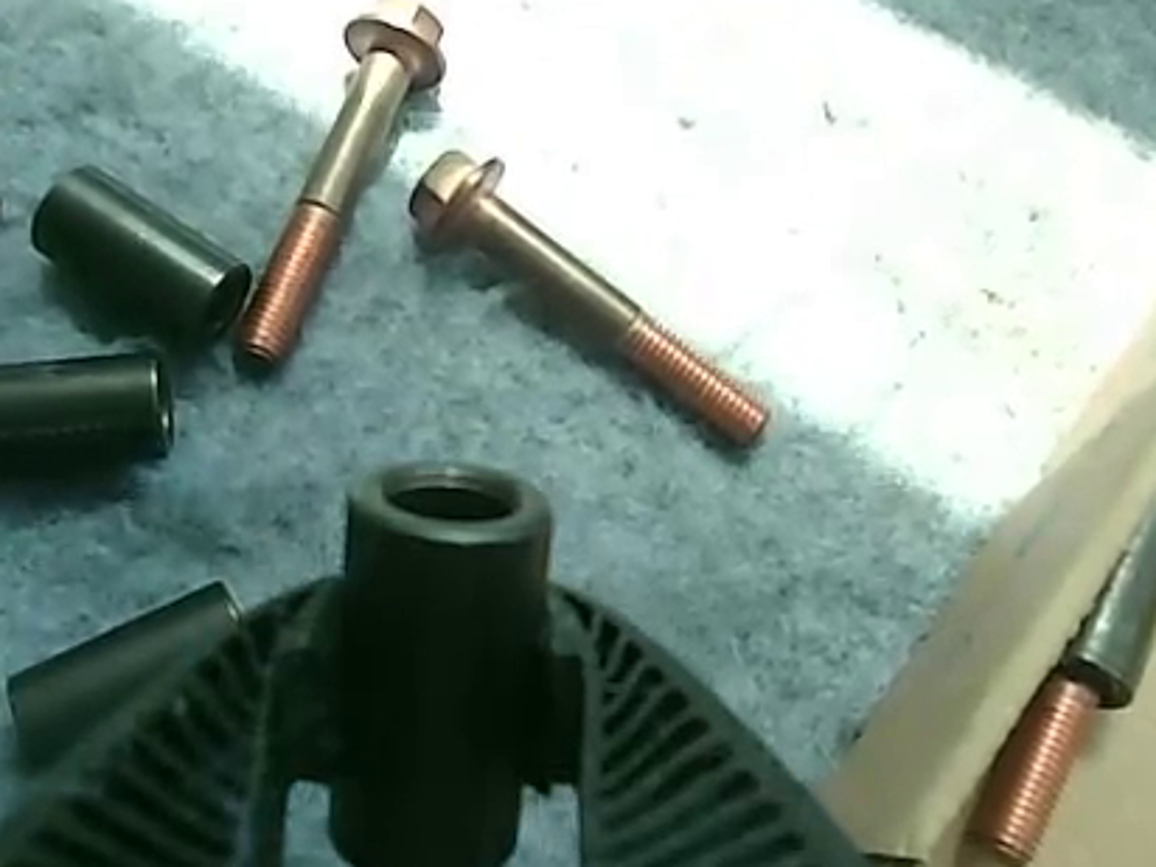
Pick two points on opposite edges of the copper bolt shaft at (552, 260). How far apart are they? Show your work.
Physical size: about 6.7 cm
Edges: (425, 177), (744, 387)
Apparent size = sqrt((744 - 425)^2 + (387 - 177)^2) = 382 px
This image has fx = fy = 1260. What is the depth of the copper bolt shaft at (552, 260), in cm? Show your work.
Distance = focal length * physical size / apparent size = 1260 * 6.7 / 382 = 22.1 cm
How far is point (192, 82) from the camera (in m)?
0.243
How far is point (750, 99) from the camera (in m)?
0.257
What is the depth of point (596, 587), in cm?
21.3
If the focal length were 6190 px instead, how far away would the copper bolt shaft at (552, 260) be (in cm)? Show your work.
Distance = focal length * physical size / apparent size = 6190 * 6.7 / 382 = 108.6 cm
